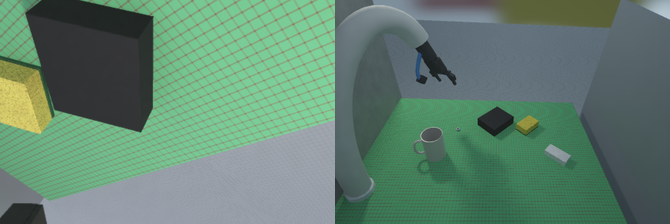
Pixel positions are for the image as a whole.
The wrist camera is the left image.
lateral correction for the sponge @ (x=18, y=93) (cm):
22.2 to the left
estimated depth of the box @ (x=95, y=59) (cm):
32.4
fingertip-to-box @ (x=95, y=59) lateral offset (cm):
10.2 to the left
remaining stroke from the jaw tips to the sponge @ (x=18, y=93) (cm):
29.3
